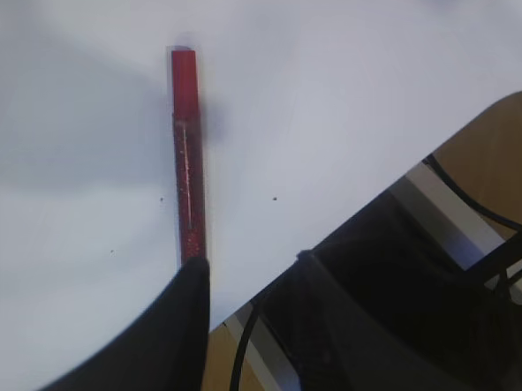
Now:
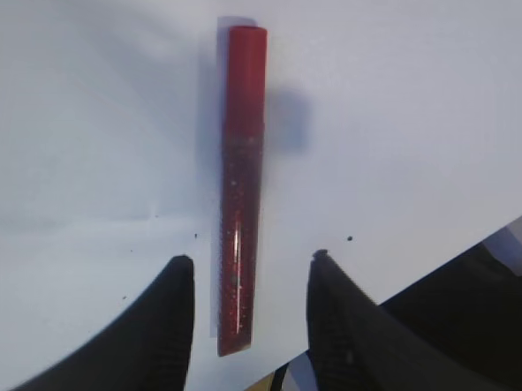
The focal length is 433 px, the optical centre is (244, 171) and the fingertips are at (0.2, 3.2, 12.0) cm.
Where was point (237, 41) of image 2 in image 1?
[175, 57]
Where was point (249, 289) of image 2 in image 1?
[201, 232]
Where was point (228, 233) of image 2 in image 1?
[181, 190]
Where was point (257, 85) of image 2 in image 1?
[191, 86]
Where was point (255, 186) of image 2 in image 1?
[198, 155]
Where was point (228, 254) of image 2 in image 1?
[183, 206]
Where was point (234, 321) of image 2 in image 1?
[192, 258]
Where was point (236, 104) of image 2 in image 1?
[179, 99]
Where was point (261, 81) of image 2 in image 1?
[193, 84]
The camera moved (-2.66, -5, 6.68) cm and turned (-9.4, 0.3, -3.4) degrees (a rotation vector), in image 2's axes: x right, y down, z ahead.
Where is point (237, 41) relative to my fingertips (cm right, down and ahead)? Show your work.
In image 1: (175, 57)
Lens distortion: small
Corrected for the turn = (175, 57) rotated by (9.4, -0.3, 3.4) degrees = (178, -28)
Disparity in y = -28 − 41 = -69 px
Pixels from centre = -28 − 171 = -199 px
Depth = (focal length × move down − pixels from centre × move ahead) / disparity = (433 × (-5) − (-199) × 6.68) / (-69) = (-2165 − (-1329.32)) / (-69) = -835.68 / (-69) = 12.1 cm
Right of the camera = (x − centre x) × depth / focal length = (237 − 244) × 12.1 / 433 = -0.2 cm
Down from the camera = (y − centre y) × depth / focal length = (41 − 171) × 12.1 / 433 = -3.6 cm
Offset = (right, down, depth) − fingertips = (-0.2, -3.6, 12.1) − (0.2, 3.2, 12.0) = (-0.4, -6.8, 0.1) cm
Between the fingers? no
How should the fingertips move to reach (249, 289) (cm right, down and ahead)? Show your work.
In image 1: (201, 232)
Lens distortion: small
Corrected for the turn = (201, 232) rotated by (9.4, -0.3, 3.4) degrees = (198, 158)
Disparity in y = 158 − 289 = -131 px
Pixels from centre = 158 − 171 = -13 px
Depth = (focal length × move down − pixels from centre × move ahead) / disparity = (433 × (-5) − (-13) × 6.68) / (-131) = (-2165 − (-86.84)) / (-131) = -2078.16 / (-131) = 15.9 cm
Right of the camera = (x − centre x) × depth / focal length = (249 − 244) × 15.9 / 433 = 0.2 cm
Down from the camera = (y − centre y) × depth / focal length = (289 − 171) × 15.9 / 433 = 4.3 cm
Offset = (right, down, depth) − fingertips = (0.2, 4.3, 15.9) − (0.2, 3.2, 12.0) = (0.0, 1.1, 3.9) cm
Between the fingers? no
